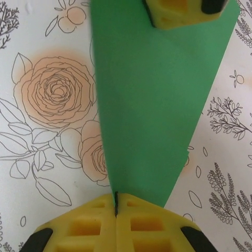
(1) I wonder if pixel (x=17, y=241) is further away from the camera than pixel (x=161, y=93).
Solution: No.
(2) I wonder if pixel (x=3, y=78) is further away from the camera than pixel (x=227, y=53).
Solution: No.
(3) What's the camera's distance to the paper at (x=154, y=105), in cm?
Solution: 11.3 centimetres.
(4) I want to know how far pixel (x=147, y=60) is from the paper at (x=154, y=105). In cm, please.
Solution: 2.5 centimetres.
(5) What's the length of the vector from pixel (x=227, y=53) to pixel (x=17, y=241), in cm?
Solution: 15.6 centimetres.
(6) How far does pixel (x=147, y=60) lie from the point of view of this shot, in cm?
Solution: 11.4 centimetres.
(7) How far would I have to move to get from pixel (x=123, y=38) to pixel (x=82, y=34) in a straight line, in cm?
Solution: 2.2 centimetres.
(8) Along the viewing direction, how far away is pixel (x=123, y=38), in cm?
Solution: 11.3 centimetres.
